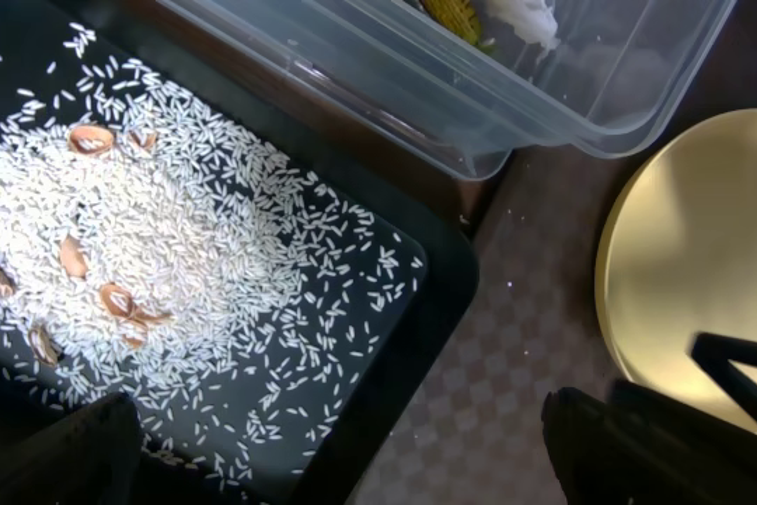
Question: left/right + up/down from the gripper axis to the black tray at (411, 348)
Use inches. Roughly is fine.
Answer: 1 inch to the right, 3 inches down.

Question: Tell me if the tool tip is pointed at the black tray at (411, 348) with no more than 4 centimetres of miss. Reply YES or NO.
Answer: NO

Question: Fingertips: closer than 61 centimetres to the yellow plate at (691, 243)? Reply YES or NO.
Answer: YES

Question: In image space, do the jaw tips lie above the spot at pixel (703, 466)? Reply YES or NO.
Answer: YES.

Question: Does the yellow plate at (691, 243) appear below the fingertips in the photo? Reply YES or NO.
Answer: NO.

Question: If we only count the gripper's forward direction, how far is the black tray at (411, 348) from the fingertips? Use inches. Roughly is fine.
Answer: 5 inches.

